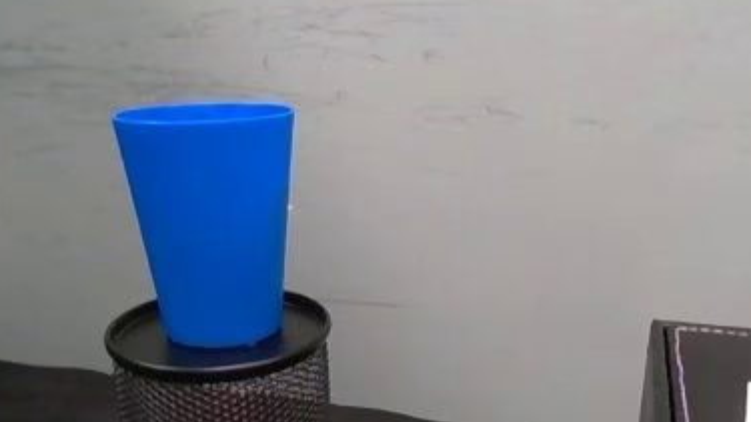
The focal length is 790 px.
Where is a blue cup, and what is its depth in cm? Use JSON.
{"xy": [207, 165], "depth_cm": 25.3}
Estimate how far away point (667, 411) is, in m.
0.24
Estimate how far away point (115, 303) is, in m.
0.83
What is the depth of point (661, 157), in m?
0.63
